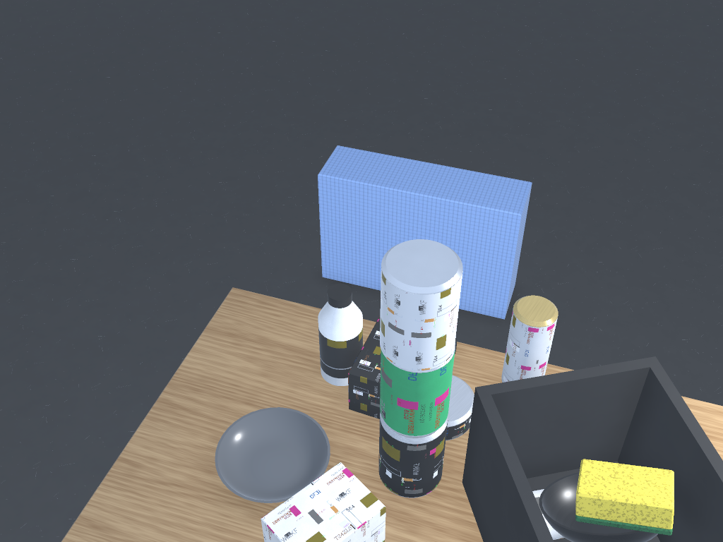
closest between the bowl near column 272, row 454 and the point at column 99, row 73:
the bowl near column 272, row 454
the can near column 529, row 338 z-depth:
979 millimeters
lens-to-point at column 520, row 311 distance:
977 millimeters
